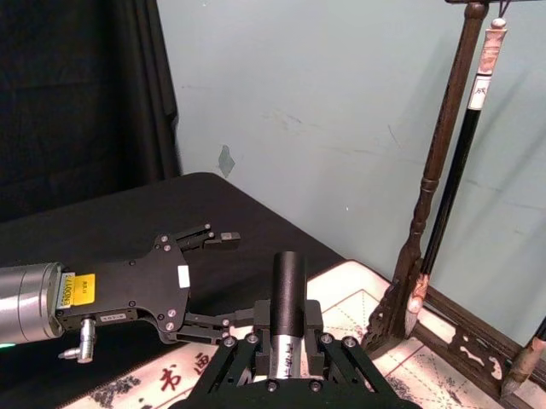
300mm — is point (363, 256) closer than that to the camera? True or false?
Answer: false
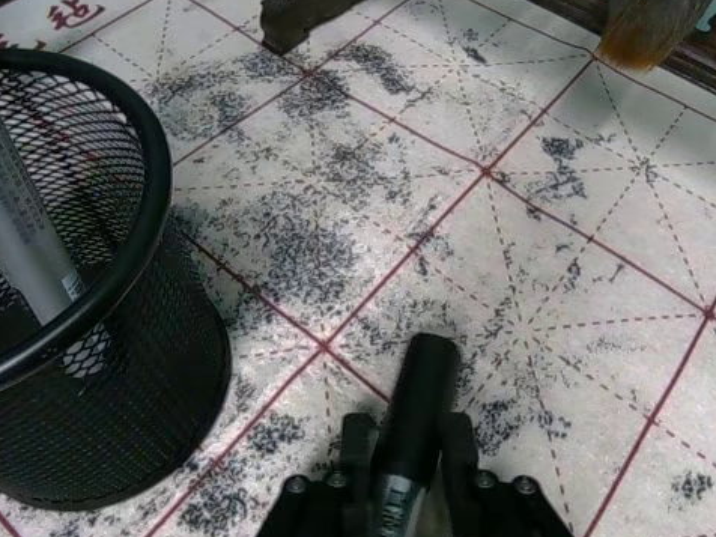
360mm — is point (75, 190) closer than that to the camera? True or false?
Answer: true
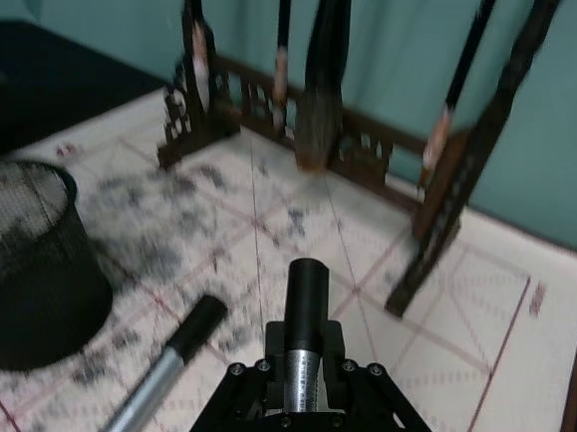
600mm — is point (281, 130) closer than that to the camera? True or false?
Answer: true
